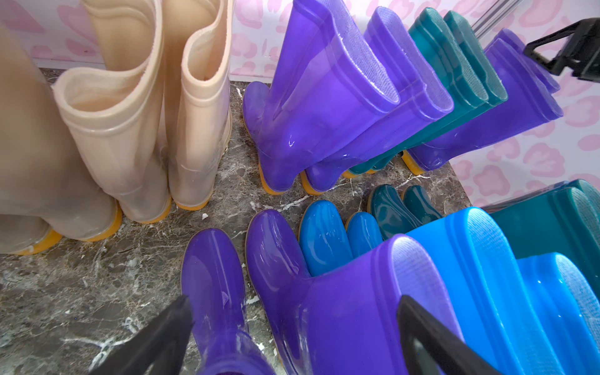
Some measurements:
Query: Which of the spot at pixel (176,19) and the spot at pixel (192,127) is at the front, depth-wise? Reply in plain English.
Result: Of the spot at pixel (176,19) and the spot at pixel (192,127), the shallower in depth is the spot at pixel (192,127).
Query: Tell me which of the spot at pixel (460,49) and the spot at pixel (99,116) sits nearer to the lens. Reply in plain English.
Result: Comparing the spot at pixel (460,49) with the spot at pixel (99,116), the nearer to the camera is the spot at pixel (99,116).
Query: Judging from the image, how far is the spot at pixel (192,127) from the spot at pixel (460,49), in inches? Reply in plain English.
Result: The estimated distance from the spot at pixel (460,49) to the spot at pixel (192,127) is 14.6 inches.
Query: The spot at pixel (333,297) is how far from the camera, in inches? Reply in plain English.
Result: The distance from the camera to the spot at pixel (333,297) is 6.9 inches.
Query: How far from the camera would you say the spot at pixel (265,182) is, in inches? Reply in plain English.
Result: From the look of it, the spot at pixel (265,182) is 15.8 inches from the camera.
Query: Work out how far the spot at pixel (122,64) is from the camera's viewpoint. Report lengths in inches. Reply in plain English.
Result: From the look of it, the spot at pixel (122,64) is 7.1 inches from the camera.
